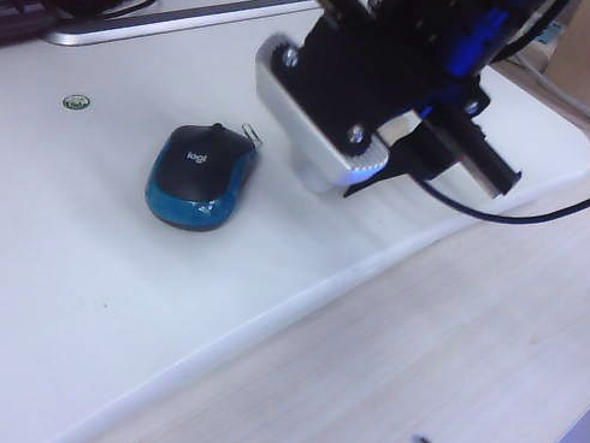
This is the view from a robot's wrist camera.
Estimate how far the point at [36, 41] lies from the point at [570, 10] in the physical scene. About 592 millimeters
distance camera the point at [570, 10] About 662 millimeters
Give the depth of the point at [437, 290] relative to the camera. About 418 millimeters
